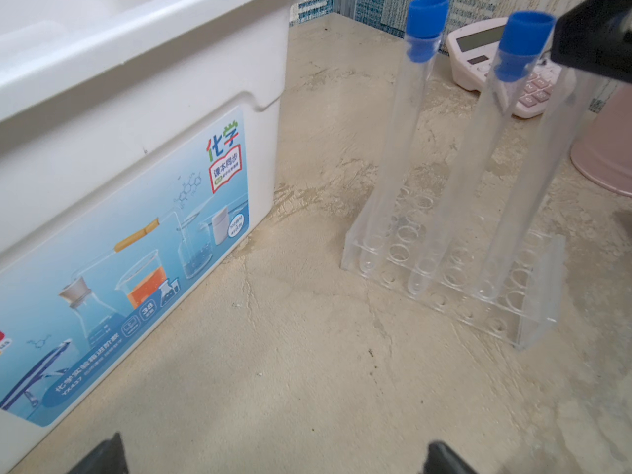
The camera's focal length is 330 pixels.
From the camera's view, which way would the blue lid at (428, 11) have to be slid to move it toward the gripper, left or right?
left
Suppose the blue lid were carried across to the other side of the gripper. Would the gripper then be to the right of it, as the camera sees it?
yes
